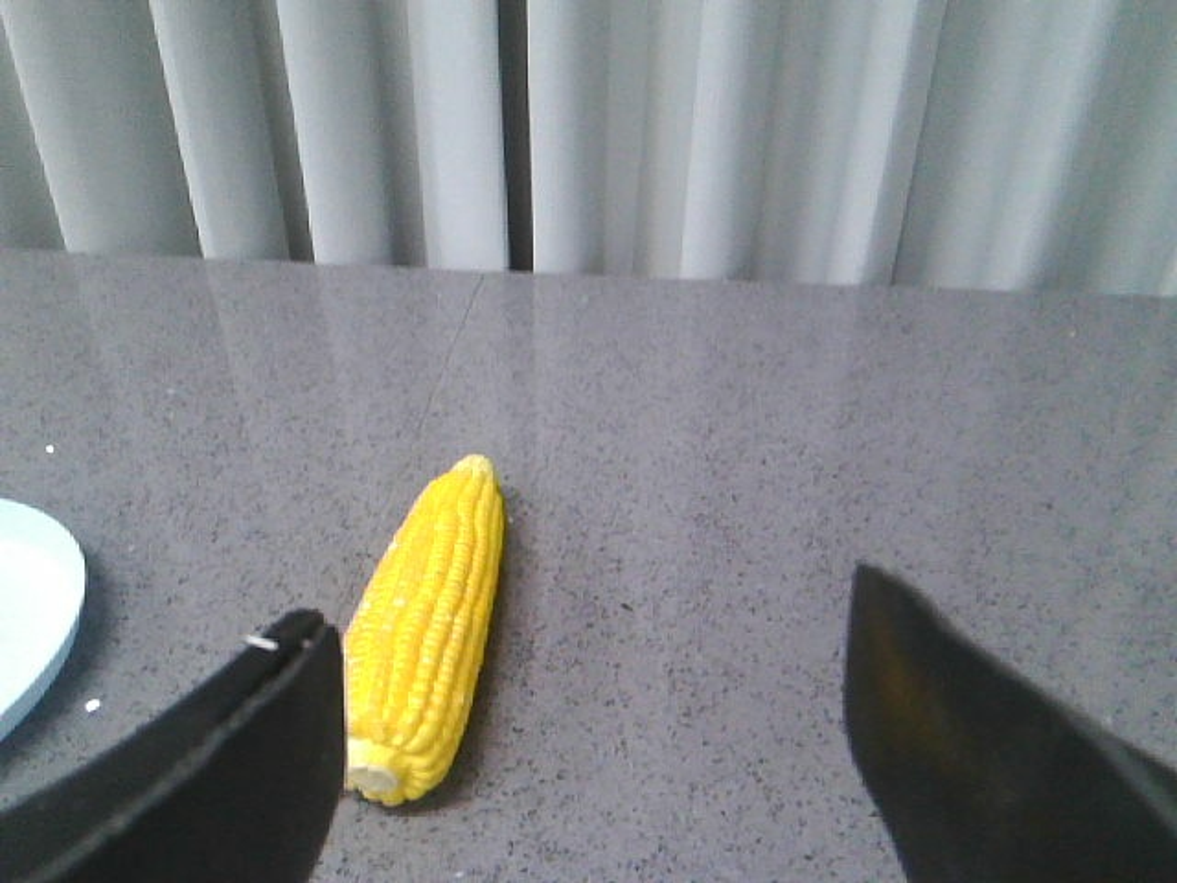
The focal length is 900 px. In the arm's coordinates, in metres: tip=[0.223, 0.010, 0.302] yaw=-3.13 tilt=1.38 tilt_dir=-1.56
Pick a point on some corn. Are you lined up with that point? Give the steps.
Corn: at (429, 626)
Where the gripper would land, going straight down: below the picture
Offset right in the picture: about -0.064 m
Offset up in the picture: about 0.159 m
Picture right, in the arm's axes = (cos(yaw), sin(yaw)) = (cos(-3.13), sin(-3.13)) = (-1.000, -0.012)
Picture up, in the arm's axes = (-sin(yaw), cos(yaw)) = (0.012, -1.000)
Move = offset right * picture right + offset up * picture up = -0.064 * (-1.000, -0.012) + 0.159 * (0.012, -1.000) = (0.066, -0.158) m
Target = tip + move = (0.223, 0.010) + (0.066, -0.158) = (0.289, -0.148) m
Length of the move = sqrt(0.066^2 + (-0.158)^2) = 0.171 m
Lined up (within 0.02 m)? 0.171 >= 0.02, so no
